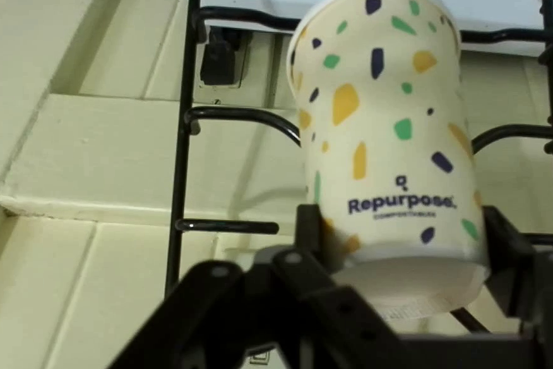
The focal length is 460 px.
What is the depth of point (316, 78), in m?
0.176
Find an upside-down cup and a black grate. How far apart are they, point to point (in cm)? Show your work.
Upside-down cup: at (387, 119), depth ≈ 15.5 cm
Black grate: at (180, 163), depth ≈ 25.8 cm
Difference in the image plane ≈ 9.9 cm
Depth difference = 25.8 - 15.5 = 10.3 cm
Distance = sqrt(difference in the image plane^2 + depth difference^2) = sqrt(9.9^2 + 10.3^2) = 14.3 cm
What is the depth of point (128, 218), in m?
0.313
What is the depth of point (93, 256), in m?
0.305
